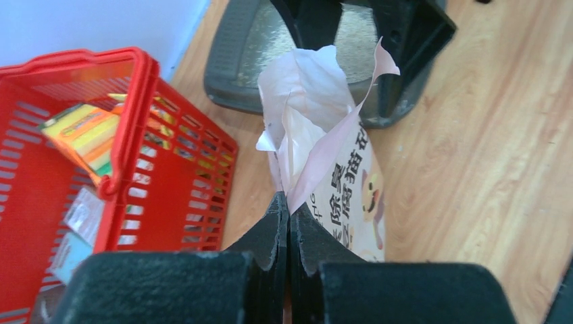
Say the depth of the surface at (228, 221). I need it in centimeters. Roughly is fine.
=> Around 49 cm.
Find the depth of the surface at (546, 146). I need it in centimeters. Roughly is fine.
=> Around 34 cm.
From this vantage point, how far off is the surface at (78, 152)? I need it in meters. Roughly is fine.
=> Around 0.38 m.
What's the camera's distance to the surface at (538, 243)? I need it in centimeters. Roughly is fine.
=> Around 33 cm.
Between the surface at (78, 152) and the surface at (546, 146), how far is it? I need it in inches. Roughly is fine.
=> Around 23 in.
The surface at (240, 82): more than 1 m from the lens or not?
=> No.
